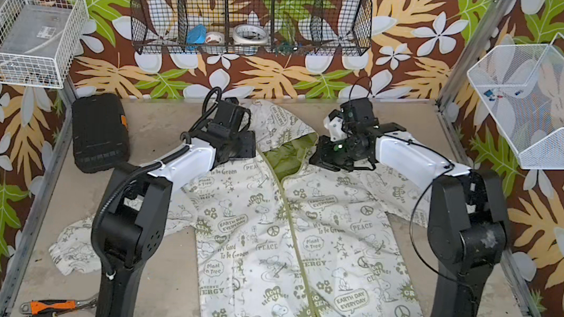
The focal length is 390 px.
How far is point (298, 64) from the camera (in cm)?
116.5
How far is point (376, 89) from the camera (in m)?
1.251
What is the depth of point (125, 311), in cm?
63.4
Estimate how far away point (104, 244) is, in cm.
58.1
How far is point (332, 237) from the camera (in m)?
0.932
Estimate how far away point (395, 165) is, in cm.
68.5
